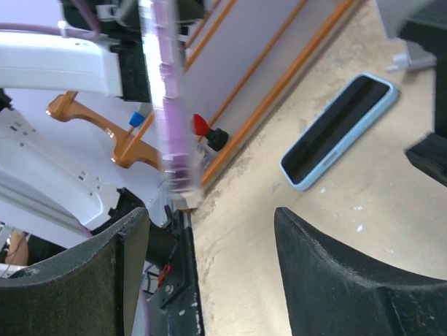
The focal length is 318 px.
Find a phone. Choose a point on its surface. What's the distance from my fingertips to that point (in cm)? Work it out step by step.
Where the fingertips would meet: pixel (211, 213), depth: about 15.0 cm
Phone: pixel (340, 130), depth: about 35.6 cm
Forward = object depth - fingertip depth = 35.6 - 15.0 = 20.6 cm
Right of the fingertips: about 14.2 cm
Down from the fingertips: about -7.2 cm
Straight-line distance = sqrt(forward^2 + right^2 + down^2) = sqrt(20.6^2 + 14.2^2 + (-7.2)^2) = 26.0 cm
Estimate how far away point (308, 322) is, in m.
0.097
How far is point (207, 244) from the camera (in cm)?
50.1
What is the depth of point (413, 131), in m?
0.291
